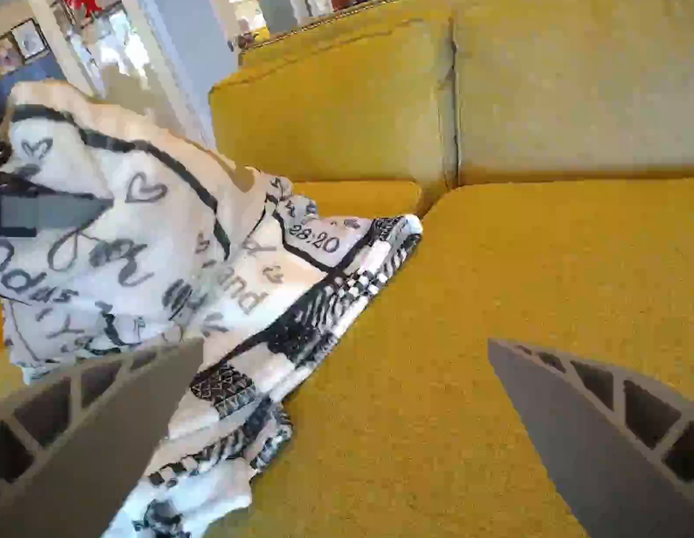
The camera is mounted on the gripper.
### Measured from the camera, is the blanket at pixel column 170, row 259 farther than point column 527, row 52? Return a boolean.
false

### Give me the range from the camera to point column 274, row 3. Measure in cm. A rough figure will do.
227

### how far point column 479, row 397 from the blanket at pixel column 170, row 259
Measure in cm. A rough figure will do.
26

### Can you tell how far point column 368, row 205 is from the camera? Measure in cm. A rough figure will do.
68

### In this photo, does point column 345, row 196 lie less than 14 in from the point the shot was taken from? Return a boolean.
false

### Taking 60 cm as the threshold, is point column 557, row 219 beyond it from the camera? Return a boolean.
false

